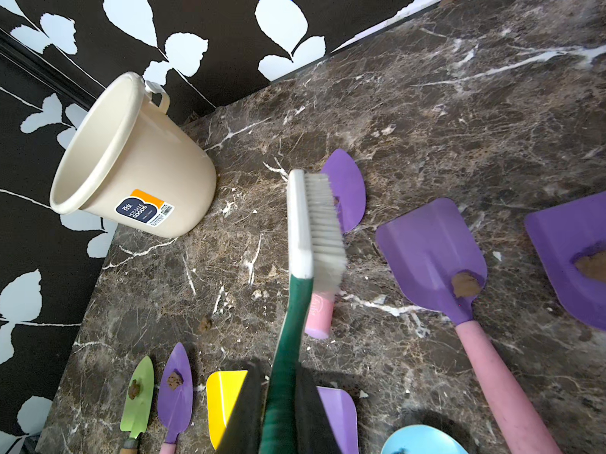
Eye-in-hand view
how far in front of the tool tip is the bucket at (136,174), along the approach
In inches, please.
10.4in

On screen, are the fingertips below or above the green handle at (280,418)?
Above

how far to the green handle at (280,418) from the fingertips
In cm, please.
2.2cm

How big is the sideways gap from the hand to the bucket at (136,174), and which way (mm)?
Left by 184mm

